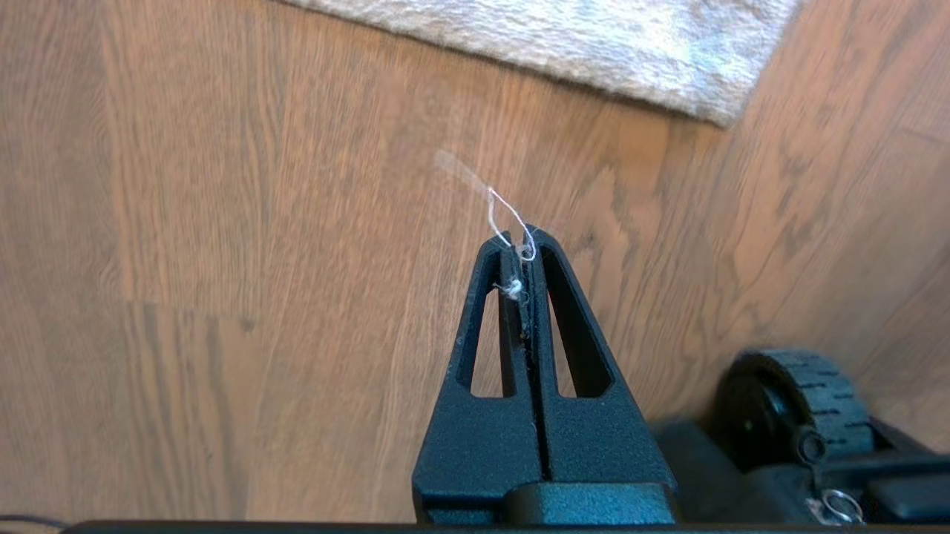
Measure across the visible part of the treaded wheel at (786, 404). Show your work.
True size ≈ 13.9 cm
Edges: (714, 414), (856, 396)
Apparent size = sqrt((856 - 714)^2 + (414 - 396)^2) = 143 px
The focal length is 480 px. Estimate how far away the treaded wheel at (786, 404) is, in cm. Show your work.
Depth = focal length * true size / apparent size = 480 * 13.9 / 143 = 46.7 cm
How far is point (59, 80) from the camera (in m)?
0.349
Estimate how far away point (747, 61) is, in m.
0.370
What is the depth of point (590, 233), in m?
0.445
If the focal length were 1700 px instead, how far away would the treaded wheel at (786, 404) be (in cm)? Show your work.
Depth = focal length * true size / apparent size = 1700 * 13.9 / 143 = 165.2 cm
